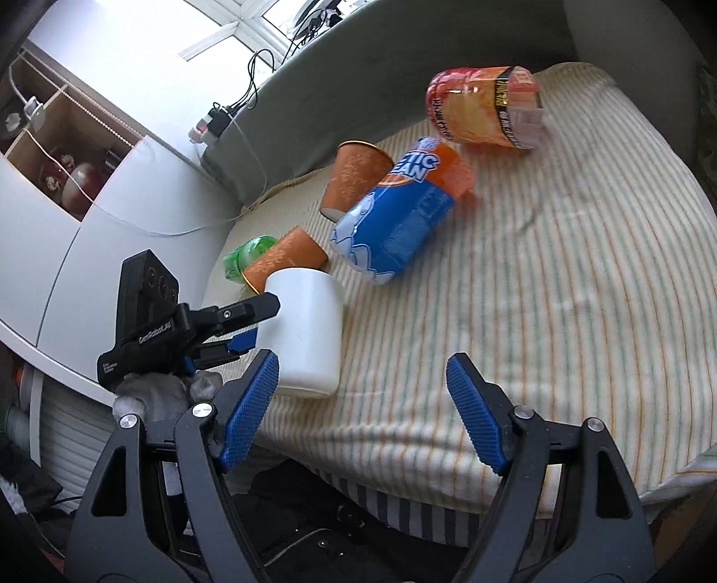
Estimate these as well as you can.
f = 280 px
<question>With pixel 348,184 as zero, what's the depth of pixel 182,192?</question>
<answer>~324 millimeters</answer>
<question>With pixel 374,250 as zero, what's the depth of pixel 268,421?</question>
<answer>~51 millimeters</answer>
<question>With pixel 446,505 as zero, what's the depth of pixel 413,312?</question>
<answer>~75 millimeters</answer>
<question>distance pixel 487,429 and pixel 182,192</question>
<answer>~796 millimeters</answer>
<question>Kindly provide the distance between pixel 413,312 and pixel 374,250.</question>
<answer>~56 millimeters</answer>
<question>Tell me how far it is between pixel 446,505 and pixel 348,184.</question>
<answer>~298 millimeters</answer>
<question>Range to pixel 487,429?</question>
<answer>~68 millimeters</answer>
